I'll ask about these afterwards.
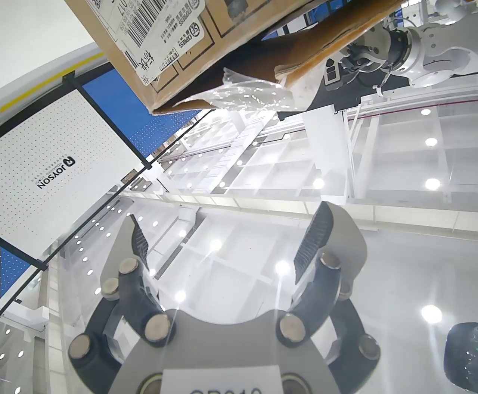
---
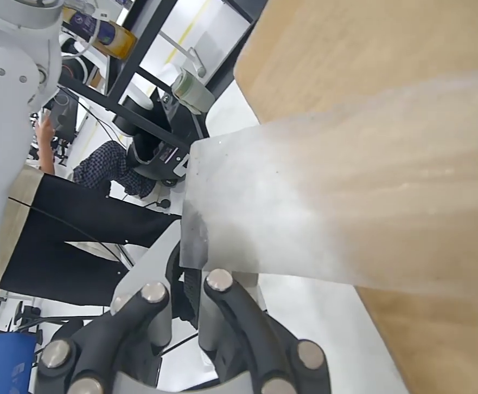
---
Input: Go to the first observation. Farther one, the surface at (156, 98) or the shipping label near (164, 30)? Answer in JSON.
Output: {"value": "surface at (156, 98)"}
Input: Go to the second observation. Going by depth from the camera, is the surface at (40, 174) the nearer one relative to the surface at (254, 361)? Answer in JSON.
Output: {"value": false}
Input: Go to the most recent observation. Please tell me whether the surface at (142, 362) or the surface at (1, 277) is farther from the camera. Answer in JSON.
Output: {"value": "surface at (1, 277)"}
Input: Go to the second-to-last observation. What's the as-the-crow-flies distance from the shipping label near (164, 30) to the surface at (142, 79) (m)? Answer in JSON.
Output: {"value_m": 0.05}
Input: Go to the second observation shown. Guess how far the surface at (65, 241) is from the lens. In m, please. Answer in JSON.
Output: {"value_m": 0.63}
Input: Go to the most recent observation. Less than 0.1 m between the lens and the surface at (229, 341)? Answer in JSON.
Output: {"value": true}
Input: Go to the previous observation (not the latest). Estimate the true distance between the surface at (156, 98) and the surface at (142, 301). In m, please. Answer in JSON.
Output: {"value_m": 0.16}
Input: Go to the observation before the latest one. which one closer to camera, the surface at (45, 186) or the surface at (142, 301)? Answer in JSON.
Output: {"value": "surface at (142, 301)"}
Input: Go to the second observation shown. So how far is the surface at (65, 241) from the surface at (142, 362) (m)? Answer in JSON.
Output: {"value_m": 0.71}
